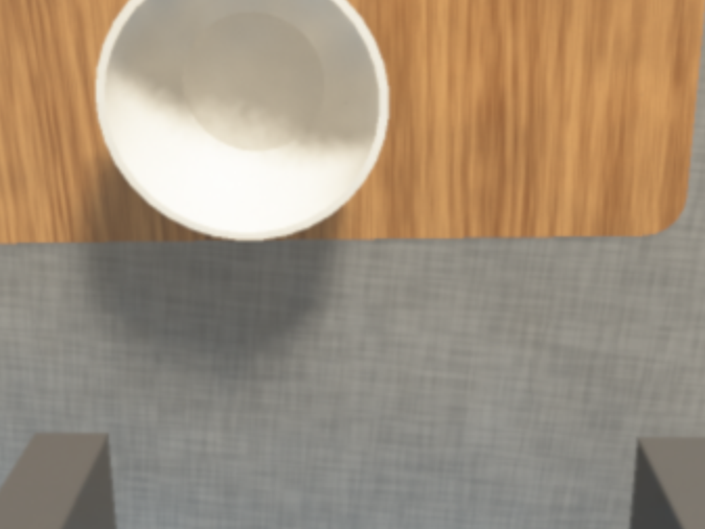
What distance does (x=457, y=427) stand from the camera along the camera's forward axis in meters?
0.413

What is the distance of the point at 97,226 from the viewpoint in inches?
14.88

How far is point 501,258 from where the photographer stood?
380mm

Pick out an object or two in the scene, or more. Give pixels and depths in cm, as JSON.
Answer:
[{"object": "bowl", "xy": [241, 97], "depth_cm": 35.0}]

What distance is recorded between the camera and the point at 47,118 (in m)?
0.359

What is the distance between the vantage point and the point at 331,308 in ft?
1.282

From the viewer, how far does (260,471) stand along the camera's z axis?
42.5cm

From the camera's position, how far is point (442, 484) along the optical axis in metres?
0.425
